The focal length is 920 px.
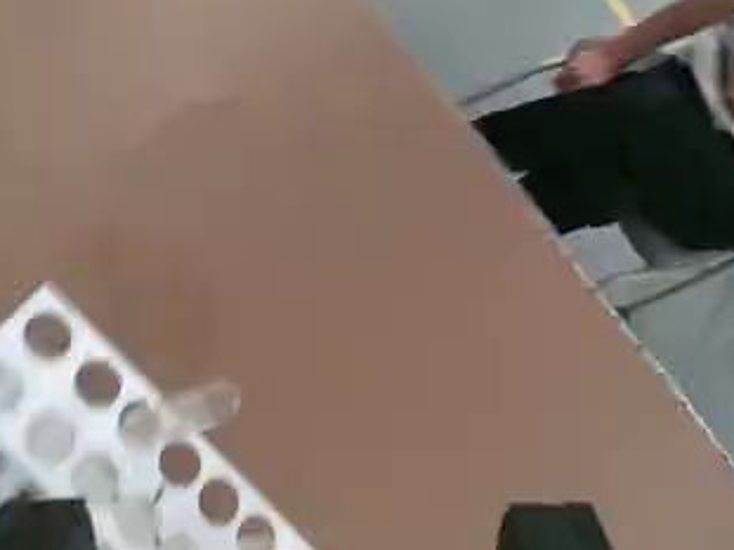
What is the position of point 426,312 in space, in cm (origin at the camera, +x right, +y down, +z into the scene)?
(4.7, 2.9, 72.5)

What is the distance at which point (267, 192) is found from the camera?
2.166ft

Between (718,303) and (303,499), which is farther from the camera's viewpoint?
(718,303)

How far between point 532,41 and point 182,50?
75.46 inches

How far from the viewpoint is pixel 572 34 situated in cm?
254.6

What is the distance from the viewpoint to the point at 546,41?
8.068 feet

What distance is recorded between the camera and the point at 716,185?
143.0 cm

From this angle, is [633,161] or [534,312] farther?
[633,161]

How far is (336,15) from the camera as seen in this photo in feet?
2.497

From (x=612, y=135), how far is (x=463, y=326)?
2.656 feet

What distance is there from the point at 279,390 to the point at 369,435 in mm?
79

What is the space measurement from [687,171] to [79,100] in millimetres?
1088

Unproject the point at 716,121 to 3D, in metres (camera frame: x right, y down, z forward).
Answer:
(0.547, -0.241, 1.420)

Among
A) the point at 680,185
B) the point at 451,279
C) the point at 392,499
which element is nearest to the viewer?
the point at 392,499

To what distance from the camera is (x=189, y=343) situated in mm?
582

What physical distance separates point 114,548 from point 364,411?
26.8 centimetres

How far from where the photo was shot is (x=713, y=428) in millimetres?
2364

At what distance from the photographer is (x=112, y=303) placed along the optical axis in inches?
21.88

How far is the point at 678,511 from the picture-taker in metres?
0.859

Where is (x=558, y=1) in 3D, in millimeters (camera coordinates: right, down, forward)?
(543, -778, 2558)

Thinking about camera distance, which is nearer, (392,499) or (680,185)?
(392,499)

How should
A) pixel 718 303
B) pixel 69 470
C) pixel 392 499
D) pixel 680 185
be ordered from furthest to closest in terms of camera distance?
pixel 718 303, pixel 680 185, pixel 392 499, pixel 69 470

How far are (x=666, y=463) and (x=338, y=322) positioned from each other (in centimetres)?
39.2
